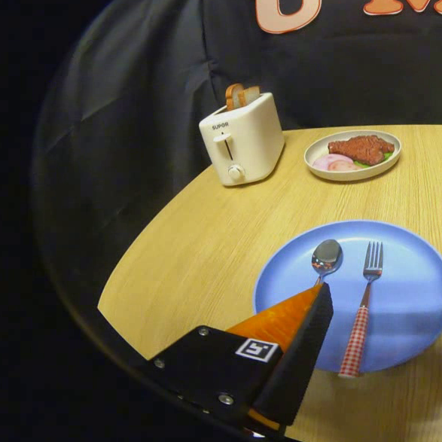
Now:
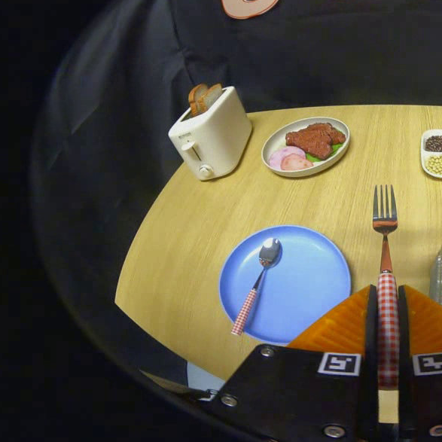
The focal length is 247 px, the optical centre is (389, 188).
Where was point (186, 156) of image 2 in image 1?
[215, 152]
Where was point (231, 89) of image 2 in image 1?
[268, 95]
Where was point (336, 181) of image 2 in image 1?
[394, 184]
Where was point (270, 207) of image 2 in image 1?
[319, 210]
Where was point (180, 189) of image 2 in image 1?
[198, 196]
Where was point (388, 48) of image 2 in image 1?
[423, 70]
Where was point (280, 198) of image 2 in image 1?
[330, 201]
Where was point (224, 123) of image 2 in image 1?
[262, 122]
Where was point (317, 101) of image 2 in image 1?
[348, 123]
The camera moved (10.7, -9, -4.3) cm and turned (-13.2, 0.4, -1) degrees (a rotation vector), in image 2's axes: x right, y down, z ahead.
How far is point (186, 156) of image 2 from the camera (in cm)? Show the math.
Match in image 1: (215, 152)
Lens distortion: too large to triangulate
Depth by eye ≈ 40.1 cm
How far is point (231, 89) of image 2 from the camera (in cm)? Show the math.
Match in image 1: (268, 95)
Lens distortion: too large to triangulate
Depth by eye ≈ 47.5 cm
